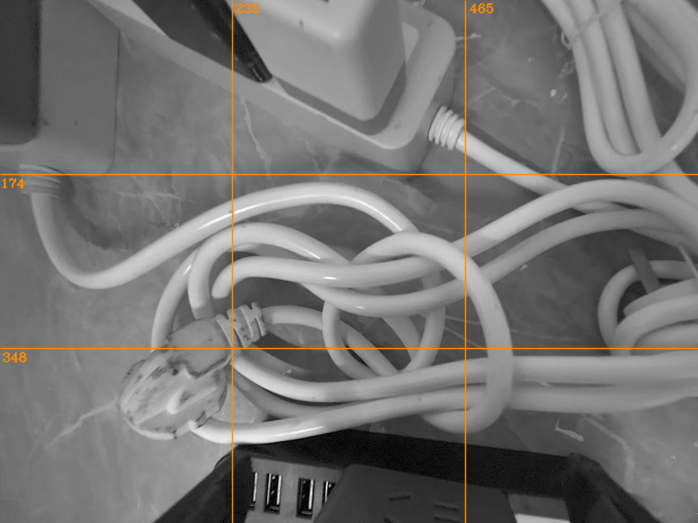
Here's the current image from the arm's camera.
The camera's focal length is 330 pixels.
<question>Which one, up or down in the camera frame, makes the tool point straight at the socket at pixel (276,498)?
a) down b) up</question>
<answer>a</answer>
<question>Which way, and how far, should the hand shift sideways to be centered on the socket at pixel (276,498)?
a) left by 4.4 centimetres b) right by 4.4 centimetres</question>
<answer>a</answer>
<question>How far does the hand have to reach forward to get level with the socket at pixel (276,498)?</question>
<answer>1.0 centimetres.</answer>
